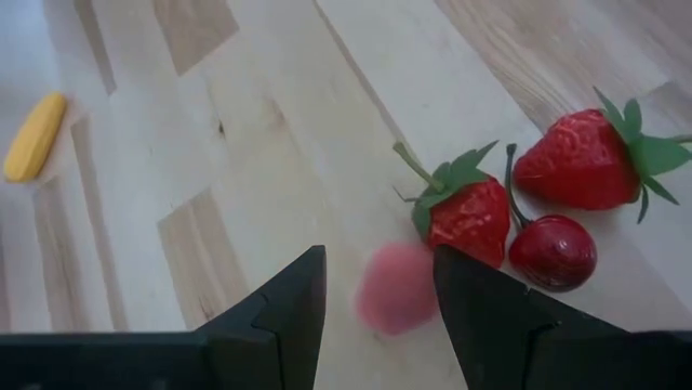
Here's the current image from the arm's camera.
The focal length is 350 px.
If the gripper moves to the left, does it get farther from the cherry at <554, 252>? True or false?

True

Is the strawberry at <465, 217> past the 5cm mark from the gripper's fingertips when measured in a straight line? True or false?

False

